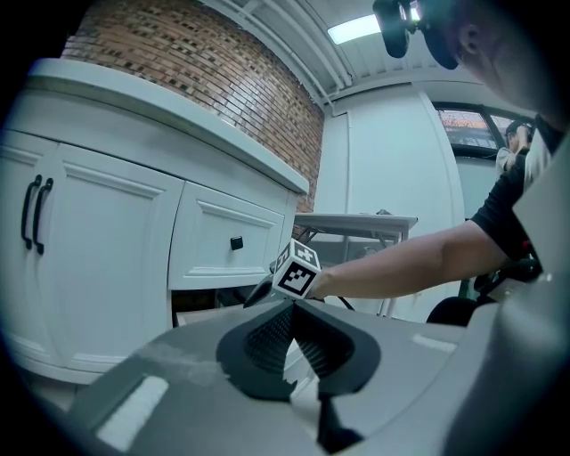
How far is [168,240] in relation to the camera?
0.691 feet

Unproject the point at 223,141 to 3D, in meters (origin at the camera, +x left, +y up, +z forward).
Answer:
(0.133, 0.186, 0.238)

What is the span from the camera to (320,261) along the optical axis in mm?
1168

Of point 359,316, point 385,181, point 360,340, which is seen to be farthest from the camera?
point 385,181

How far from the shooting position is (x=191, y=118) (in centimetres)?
17.6

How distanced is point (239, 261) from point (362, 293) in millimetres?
292

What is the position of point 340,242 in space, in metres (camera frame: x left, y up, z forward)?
(-0.459, -0.112, 1.092)

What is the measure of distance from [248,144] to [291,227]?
11.15 inches

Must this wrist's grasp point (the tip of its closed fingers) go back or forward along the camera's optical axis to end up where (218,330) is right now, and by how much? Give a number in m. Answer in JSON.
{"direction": "back", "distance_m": 0.055}

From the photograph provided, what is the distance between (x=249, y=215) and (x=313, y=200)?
1.104 metres

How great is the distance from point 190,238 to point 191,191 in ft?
0.311

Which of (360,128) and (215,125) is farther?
(360,128)

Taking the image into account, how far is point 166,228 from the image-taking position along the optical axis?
0.206m

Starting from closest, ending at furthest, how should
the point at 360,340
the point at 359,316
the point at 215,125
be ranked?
1. the point at 360,340
2. the point at 359,316
3. the point at 215,125

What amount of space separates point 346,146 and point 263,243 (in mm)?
1429

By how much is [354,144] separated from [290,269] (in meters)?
1.505

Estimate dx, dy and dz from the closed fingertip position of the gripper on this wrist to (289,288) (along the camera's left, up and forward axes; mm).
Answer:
(2, -49, 112)

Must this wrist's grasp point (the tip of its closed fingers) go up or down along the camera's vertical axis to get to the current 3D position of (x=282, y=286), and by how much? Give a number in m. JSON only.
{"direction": "down", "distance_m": 0.044}

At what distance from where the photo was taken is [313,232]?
1.090m

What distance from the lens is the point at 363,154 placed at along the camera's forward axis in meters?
1.097

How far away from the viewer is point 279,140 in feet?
3.135

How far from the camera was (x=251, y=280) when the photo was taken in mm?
359

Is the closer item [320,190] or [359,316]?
[359,316]

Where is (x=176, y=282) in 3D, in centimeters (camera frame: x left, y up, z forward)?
(22.6, -11.0, 22.2)

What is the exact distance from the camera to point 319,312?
0.272 feet

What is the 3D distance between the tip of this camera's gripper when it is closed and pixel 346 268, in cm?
17.3
